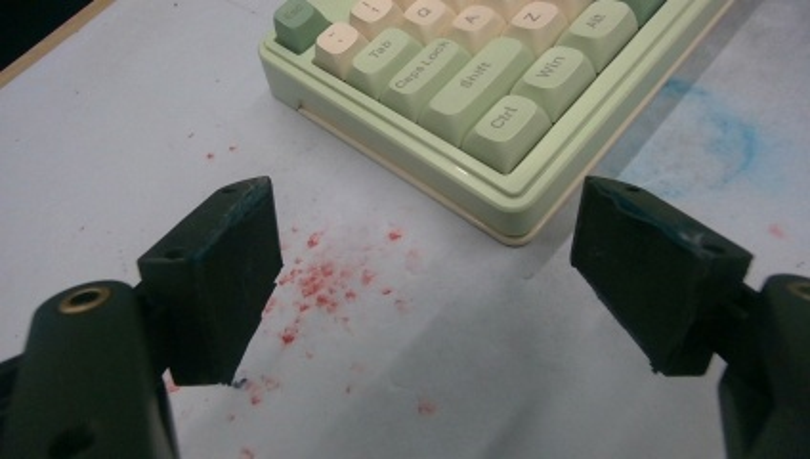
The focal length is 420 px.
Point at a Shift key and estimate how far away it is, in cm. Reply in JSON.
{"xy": [480, 85], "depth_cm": 13.0}
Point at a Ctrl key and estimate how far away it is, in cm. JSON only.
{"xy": [512, 127], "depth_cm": 12.0}
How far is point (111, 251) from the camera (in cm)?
18.6
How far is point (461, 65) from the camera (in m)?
0.14
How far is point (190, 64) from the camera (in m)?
0.25
